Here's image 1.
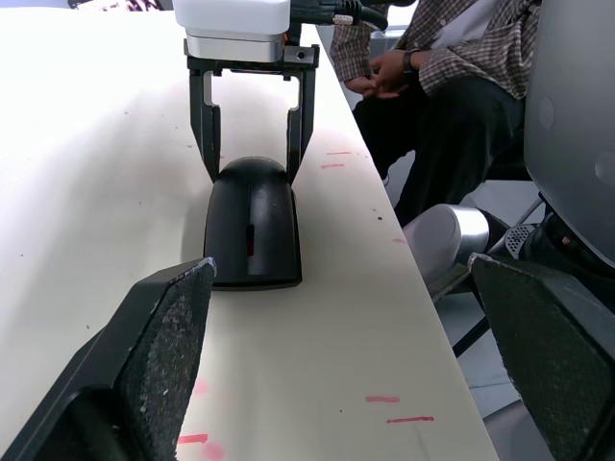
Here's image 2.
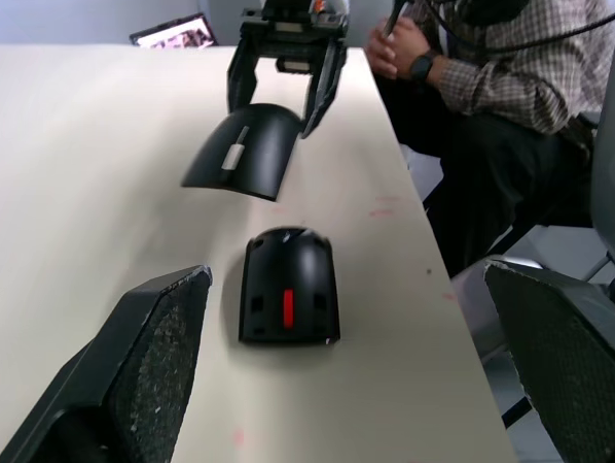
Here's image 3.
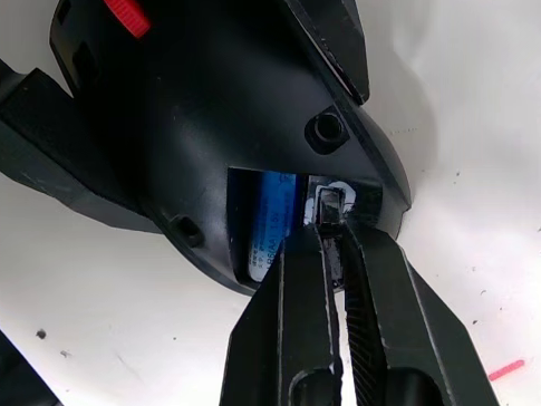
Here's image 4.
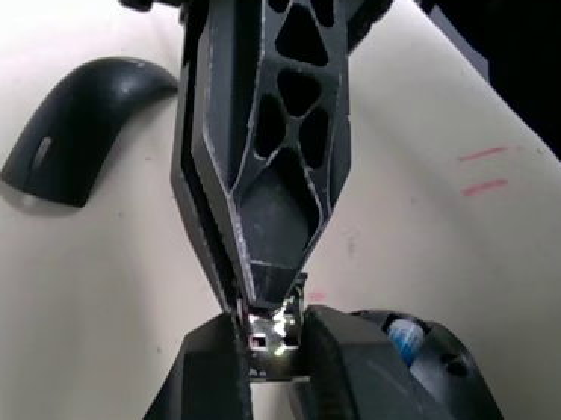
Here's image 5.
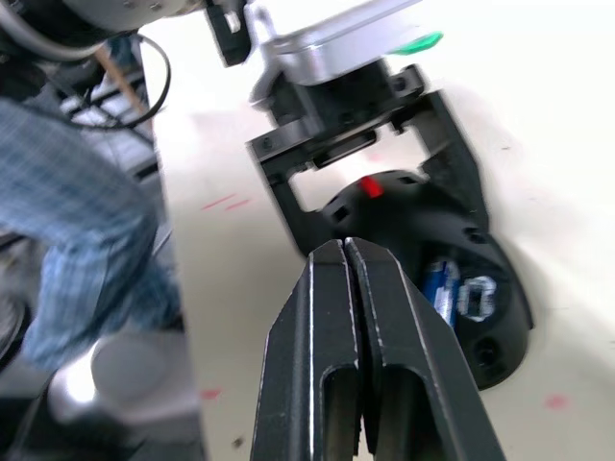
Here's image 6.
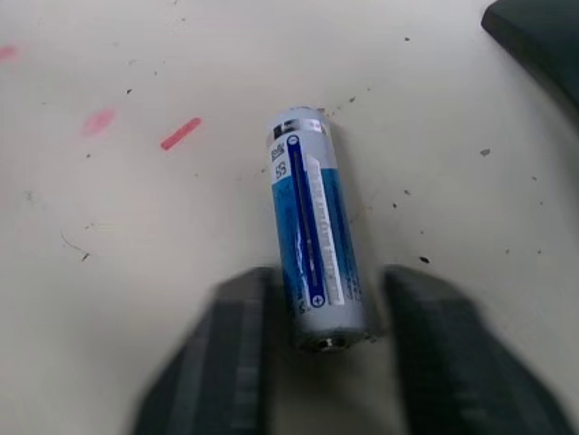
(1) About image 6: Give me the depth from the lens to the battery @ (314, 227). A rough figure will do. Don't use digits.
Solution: ten centimetres
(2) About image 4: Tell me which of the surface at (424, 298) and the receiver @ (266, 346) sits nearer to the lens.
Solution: the receiver @ (266, 346)
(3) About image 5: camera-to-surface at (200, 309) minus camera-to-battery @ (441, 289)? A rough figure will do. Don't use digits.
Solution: five centimetres
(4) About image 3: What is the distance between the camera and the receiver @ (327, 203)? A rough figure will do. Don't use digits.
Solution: ten centimetres
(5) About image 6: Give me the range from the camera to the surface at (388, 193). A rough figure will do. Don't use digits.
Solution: twelve centimetres
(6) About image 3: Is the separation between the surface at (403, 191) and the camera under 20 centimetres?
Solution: yes
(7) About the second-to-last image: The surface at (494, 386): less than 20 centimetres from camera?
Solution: yes
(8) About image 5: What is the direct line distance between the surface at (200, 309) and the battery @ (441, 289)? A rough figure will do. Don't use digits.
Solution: twelve centimetres
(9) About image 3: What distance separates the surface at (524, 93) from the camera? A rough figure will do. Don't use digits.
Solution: eleven centimetres
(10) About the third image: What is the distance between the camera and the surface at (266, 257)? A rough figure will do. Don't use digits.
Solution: eleven centimetres
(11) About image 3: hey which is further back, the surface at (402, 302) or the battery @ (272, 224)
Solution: the battery @ (272, 224)
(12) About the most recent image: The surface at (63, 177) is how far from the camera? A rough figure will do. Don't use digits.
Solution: twelve centimetres
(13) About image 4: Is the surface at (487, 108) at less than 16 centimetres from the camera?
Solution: no
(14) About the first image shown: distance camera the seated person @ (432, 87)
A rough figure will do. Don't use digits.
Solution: ninety-one centimetres
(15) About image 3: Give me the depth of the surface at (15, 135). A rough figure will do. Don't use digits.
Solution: nine centimetres
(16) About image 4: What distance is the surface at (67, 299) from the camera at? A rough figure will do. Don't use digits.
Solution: twenty-five centimetres
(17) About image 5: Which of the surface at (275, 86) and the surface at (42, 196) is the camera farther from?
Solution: the surface at (42, 196)
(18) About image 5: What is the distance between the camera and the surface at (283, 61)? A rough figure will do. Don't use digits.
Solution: twelve centimetres
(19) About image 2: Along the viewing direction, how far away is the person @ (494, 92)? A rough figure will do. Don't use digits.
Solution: eighty-two centimetres
